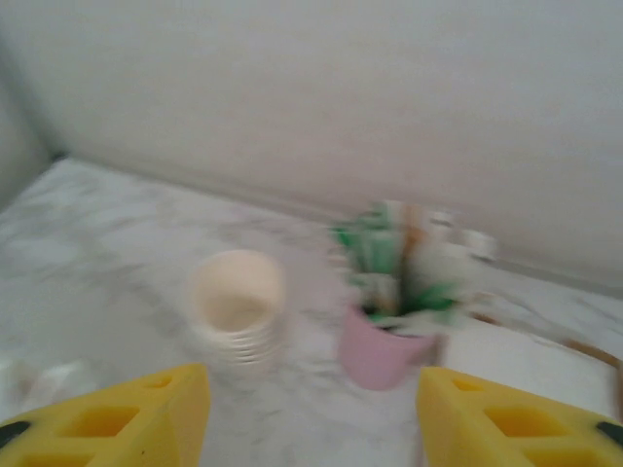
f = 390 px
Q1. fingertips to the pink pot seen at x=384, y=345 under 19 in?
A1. yes

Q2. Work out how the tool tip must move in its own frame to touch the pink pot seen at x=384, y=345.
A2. right 2.8 in, down 7.6 in, forward 9.0 in

